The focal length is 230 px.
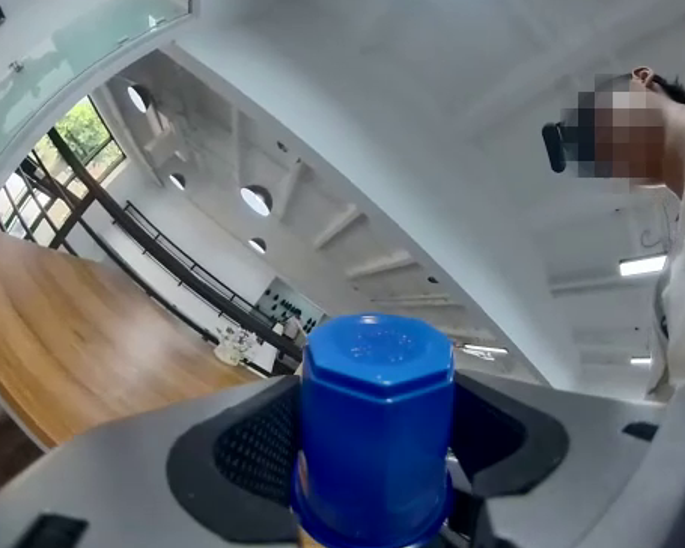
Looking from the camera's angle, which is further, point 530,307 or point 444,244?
point 530,307

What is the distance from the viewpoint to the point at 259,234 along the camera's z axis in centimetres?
672.9

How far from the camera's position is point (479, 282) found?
2.032m

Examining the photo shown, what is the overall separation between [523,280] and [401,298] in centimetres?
422.1

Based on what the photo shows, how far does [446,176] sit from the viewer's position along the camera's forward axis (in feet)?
6.716

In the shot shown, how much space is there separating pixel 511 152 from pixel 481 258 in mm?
1318

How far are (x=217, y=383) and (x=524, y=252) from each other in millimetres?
3430

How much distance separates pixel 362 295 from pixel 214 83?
23.924 feet

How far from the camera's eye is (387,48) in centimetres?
175.5

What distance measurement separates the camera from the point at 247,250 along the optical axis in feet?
21.916

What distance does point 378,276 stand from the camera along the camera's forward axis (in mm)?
6313

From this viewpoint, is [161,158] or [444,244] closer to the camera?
[444,244]

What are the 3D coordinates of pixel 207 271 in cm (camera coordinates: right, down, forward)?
(-389.9, -2.4, 612.8)

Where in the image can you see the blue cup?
(377, 435)

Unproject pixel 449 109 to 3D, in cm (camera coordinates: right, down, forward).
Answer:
(117.3, -185.6, 200.6)

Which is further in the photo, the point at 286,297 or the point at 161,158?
the point at 286,297

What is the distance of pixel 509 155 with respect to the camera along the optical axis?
199.9 cm

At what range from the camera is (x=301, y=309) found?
836.0cm
